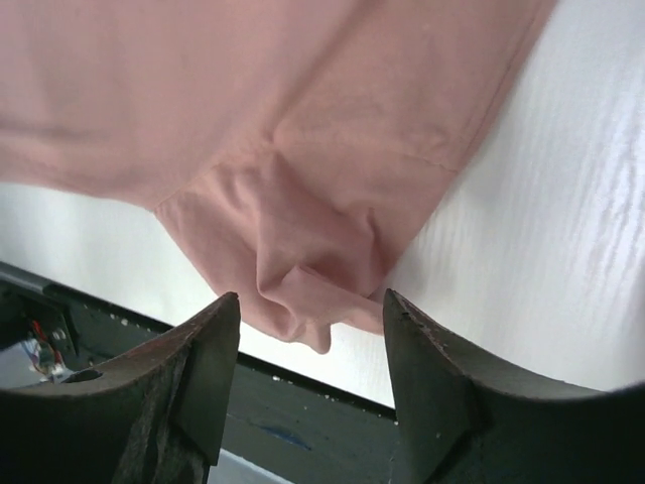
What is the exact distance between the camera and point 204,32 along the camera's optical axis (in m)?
0.232

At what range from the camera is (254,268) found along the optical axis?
26.1cm

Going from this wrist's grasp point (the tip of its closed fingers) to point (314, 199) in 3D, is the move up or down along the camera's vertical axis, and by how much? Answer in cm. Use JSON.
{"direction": "up", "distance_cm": 4.8}

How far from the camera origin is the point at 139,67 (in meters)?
0.265

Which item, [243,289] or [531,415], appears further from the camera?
[243,289]

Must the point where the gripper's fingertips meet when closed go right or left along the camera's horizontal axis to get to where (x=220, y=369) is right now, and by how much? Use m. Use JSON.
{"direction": "left", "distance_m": 0.026}

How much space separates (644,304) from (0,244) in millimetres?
613

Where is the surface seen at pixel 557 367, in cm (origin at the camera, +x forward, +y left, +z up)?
(21.0, -12.7, -6.6)

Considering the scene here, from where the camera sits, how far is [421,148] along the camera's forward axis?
200mm

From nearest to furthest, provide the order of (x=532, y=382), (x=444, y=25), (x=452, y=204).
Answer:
(x=532, y=382), (x=444, y=25), (x=452, y=204)

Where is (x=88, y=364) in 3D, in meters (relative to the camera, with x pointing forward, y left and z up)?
(0.465, 0.279, -0.142)

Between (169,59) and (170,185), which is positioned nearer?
(169,59)

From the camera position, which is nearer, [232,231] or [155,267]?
[232,231]

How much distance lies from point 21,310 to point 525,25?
0.572 meters

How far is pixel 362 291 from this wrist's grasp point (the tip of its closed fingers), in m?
0.084

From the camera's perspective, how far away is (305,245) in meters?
0.221

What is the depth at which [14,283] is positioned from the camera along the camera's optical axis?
1.559 feet

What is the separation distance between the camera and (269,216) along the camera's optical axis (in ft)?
0.743

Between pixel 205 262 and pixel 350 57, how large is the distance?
16.2 centimetres

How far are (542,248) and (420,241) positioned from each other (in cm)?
6.0

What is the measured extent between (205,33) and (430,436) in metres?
0.241

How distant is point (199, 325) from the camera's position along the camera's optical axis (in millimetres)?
106

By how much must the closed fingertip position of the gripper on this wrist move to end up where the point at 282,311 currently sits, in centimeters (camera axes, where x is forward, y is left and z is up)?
(9.5, 2.1, -2.0)

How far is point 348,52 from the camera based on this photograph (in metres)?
0.198

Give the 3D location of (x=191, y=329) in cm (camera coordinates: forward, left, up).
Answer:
(10.2, 3.4, -2.2)

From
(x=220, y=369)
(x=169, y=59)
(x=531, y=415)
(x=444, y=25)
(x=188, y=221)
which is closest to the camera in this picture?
(x=531, y=415)

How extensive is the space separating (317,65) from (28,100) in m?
0.285
